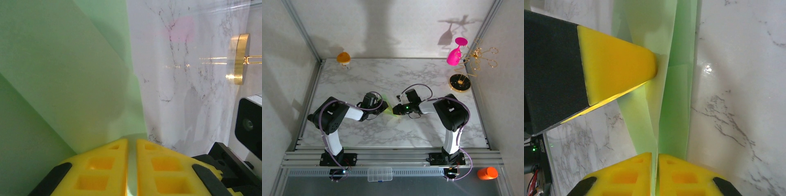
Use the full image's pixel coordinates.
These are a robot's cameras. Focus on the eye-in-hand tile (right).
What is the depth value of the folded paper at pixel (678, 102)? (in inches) 3.6 inches
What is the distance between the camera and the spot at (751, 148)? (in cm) 6.6 centimeters
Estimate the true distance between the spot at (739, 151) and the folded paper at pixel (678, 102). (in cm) 3.9 centimeters
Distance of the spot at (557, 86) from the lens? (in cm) 7.1 centimeters
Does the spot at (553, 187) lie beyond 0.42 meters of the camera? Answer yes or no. no
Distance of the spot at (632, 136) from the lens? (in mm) 124 millimeters
